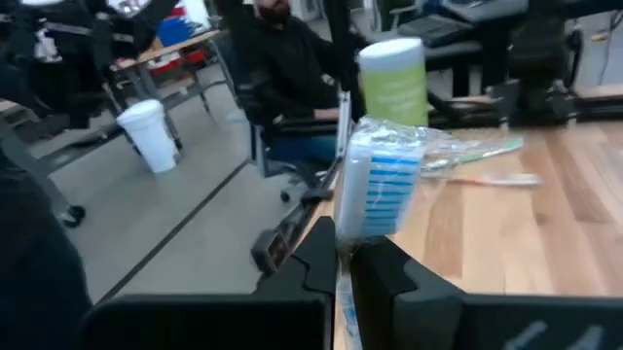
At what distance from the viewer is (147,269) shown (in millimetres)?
1909

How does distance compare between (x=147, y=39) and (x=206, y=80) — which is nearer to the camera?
(x=147, y=39)

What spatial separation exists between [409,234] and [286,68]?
1.055 meters

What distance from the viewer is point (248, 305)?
0.114 feet

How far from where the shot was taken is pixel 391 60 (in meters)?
0.509

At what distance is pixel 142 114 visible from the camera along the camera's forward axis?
9.164 ft

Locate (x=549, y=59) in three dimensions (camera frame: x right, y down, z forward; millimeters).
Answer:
(416, -204, 547)

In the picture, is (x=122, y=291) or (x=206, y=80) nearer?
(x=122, y=291)

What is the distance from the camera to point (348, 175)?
77 mm

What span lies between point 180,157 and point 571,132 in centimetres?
333.6

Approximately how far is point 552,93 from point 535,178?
8.75 inches

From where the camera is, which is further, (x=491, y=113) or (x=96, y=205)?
(x=96, y=205)

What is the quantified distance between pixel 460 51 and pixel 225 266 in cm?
153.6

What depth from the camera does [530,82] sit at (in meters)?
0.601

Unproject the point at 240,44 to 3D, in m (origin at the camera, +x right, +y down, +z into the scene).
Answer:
(-0.175, -0.327, 0.779)

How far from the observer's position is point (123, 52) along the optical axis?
20.61 inches

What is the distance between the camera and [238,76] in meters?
0.833

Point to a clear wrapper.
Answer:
(378, 185)
